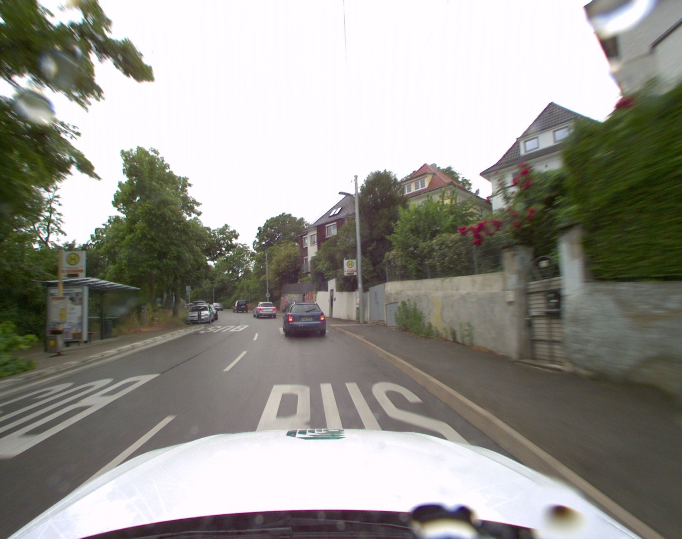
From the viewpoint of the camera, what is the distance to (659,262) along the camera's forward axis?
506 cm

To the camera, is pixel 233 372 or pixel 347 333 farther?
pixel 347 333

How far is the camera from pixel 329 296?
29806mm

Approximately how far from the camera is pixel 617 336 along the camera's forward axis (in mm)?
5409

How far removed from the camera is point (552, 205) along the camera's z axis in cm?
824

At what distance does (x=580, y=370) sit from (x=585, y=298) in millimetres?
1142

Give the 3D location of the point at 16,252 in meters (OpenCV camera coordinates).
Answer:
(-13.98, -0.72, 14.05)

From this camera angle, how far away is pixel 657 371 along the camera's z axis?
4.77 metres

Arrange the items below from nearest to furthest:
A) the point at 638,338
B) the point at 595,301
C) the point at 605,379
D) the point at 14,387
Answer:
1. the point at 638,338
2. the point at 605,379
3. the point at 595,301
4. the point at 14,387

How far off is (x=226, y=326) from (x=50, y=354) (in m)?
10.8

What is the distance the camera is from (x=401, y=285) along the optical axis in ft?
50.4

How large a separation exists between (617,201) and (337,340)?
886 centimetres

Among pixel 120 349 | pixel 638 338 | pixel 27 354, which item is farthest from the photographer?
pixel 120 349

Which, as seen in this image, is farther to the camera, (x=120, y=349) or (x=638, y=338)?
(x=120, y=349)

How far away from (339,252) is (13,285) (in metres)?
17.2

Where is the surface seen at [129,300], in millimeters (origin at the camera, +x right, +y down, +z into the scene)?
(-18752, 2705, 29540)

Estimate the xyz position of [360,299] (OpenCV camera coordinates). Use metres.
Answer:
(0.98, 1.75, 20.17)

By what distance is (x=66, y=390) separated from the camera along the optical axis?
19.7 ft

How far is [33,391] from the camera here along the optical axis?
6.20 metres

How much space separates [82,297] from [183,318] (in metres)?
14.8

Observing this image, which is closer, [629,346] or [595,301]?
[629,346]

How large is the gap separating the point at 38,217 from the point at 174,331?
31.2ft

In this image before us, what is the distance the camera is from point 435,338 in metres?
11.2
